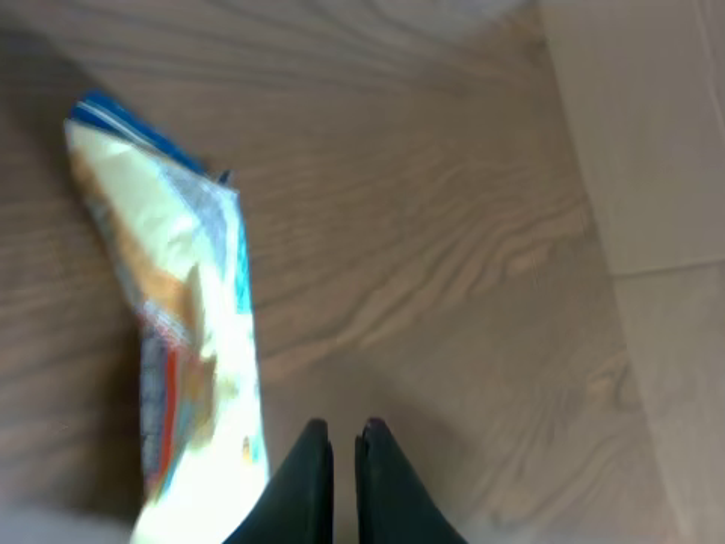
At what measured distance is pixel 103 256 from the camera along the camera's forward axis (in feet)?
0.79

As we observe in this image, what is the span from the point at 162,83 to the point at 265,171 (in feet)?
0.26

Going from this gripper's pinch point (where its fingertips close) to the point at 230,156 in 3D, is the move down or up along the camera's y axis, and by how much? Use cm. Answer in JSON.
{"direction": "up", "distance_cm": 10.6}

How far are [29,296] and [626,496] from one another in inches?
27.35

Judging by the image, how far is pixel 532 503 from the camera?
1.573 ft

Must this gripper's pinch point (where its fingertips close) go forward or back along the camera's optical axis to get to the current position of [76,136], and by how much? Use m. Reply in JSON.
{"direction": "forward", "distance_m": 0.064}

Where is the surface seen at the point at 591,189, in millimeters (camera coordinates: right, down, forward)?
(323, -117, 706)

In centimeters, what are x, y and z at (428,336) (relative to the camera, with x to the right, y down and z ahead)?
(5.4, 5.3, 40.9)

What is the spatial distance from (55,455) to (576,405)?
53.4cm

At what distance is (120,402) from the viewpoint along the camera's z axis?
23.6 centimetres

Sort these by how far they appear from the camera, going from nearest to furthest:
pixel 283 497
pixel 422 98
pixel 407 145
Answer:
pixel 283 497, pixel 407 145, pixel 422 98

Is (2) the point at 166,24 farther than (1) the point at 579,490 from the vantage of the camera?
No

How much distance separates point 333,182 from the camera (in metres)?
0.36

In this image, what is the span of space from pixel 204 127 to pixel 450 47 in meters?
0.33

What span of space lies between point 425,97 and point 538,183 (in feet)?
0.71

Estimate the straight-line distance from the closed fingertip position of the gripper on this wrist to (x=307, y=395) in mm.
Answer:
227

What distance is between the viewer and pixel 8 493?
0.20 metres

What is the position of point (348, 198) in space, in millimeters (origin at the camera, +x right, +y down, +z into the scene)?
(-11, -55, 372)

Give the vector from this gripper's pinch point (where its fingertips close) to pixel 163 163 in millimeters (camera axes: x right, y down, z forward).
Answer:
(-67, -73, 80)

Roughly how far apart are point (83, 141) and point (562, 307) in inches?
21.81

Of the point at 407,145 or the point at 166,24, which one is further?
the point at 407,145

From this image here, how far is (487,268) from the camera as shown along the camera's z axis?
49.0cm

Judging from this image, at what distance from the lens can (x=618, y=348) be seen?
0.69 m

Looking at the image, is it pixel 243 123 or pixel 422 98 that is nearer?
pixel 243 123

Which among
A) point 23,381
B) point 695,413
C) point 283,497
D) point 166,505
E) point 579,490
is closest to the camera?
point 283,497

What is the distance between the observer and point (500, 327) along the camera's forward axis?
49.1 centimetres

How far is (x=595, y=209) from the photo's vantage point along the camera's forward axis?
2.318ft
